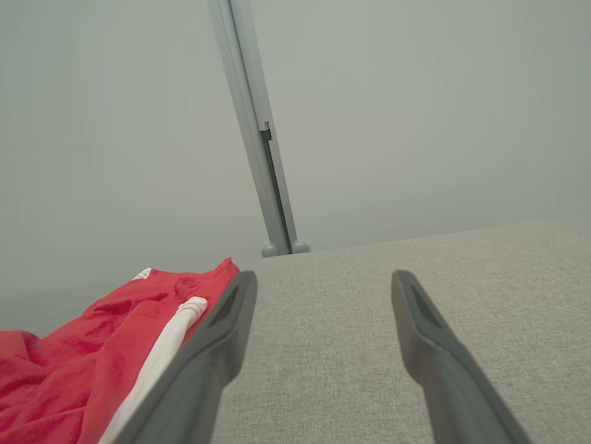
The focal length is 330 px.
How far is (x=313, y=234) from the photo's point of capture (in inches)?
29.43

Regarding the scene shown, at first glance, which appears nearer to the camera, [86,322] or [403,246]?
[86,322]

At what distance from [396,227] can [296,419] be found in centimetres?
58.2

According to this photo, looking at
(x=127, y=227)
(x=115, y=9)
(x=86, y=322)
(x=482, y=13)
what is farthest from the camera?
(x=127, y=227)

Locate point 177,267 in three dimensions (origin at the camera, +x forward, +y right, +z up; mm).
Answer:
(803, -278, -109)

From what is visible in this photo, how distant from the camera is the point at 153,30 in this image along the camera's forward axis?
0.627 meters

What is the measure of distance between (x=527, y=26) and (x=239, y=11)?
0.491m

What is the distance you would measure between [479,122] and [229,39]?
0.481m

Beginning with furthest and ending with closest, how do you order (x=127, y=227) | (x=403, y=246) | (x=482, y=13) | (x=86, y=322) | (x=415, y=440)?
(x=127, y=227) > (x=482, y=13) > (x=403, y=246) > (x=86, y=322) > (x=415, y=440)

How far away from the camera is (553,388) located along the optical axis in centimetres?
17.5

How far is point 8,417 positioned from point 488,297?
35.0 cm

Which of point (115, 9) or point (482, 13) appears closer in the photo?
point (482, 13)

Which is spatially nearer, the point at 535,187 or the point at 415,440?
the point at 415,440

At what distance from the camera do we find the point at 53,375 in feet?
0.727

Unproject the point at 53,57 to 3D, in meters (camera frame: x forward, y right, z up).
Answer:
(0.654, -0.443, 0.301)

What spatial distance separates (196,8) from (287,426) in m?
0.663

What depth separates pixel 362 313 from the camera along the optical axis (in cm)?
27.4

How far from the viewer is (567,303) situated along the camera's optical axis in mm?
239

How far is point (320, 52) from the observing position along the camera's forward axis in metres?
0.611

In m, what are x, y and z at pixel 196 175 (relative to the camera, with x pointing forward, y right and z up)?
(0.718, -0.204, 0.094)

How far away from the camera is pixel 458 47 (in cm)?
58.2

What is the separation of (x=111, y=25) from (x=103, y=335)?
578 millimetres

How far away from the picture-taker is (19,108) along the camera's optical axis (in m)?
0.693
